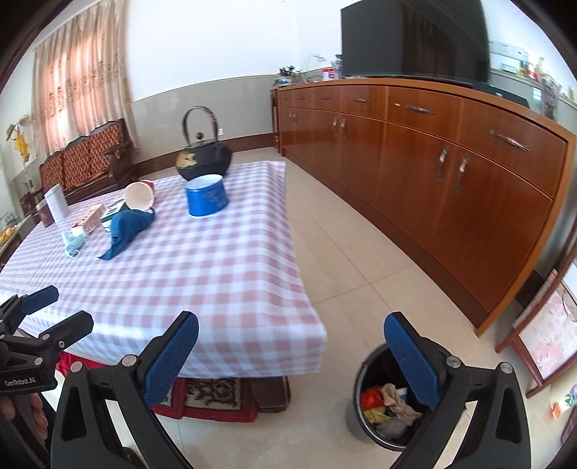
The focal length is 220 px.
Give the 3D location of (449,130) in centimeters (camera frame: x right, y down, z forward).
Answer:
(53.6, -40.3, 52.8)

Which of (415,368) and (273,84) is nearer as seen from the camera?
(415,368)

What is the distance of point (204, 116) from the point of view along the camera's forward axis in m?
2.14

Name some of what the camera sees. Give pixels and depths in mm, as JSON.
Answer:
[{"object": "long wooden sideboard", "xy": [451, 173], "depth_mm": 588}, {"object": "dark trash bin", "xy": [388, 402], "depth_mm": 383}, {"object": "red rug", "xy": [213, 400], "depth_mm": 413}]

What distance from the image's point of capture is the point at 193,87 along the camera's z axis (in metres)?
1.87

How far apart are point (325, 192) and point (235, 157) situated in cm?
145.2

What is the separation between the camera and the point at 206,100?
2027 mm

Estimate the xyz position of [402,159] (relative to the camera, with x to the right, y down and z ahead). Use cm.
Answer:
(46.9, -37.7, 79.2)

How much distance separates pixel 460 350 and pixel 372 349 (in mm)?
345

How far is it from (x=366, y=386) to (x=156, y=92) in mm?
3075

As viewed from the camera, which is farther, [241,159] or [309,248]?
[241,159]

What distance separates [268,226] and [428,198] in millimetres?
713

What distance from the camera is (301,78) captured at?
193.2cm

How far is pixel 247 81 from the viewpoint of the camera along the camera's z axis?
80.21 inches

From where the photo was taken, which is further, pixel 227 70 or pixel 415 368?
pixel 227 70

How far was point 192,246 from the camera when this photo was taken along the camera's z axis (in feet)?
0.97

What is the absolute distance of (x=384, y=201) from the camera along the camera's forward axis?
0.99 meters

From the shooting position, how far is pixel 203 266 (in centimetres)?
26.1
